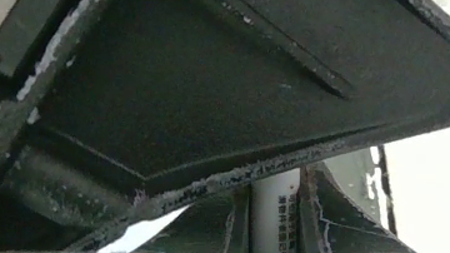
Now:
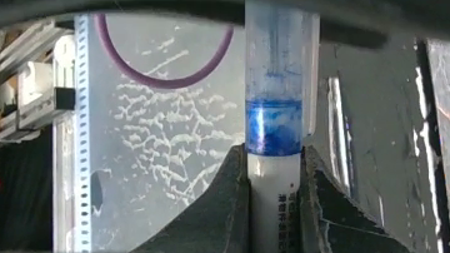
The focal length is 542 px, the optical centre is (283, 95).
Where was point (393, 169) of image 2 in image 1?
hidden
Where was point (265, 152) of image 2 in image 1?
moved
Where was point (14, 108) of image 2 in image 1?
hidden
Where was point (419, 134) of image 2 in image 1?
[371, 179]
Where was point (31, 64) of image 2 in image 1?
hidden
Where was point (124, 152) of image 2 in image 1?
hidden
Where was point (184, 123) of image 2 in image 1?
hidden
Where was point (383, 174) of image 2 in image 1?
hidden
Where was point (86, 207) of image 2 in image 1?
hidden
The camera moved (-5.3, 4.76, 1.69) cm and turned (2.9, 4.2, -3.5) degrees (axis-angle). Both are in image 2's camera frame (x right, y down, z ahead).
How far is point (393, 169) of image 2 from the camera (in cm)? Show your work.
Match in image 1: hidden, so can't triangulate
Depth ≈ 32.9 cm
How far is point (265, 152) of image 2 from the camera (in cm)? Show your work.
Match in image 1: it moved, so can't triangulate
Depth ≈ 11.0 cm
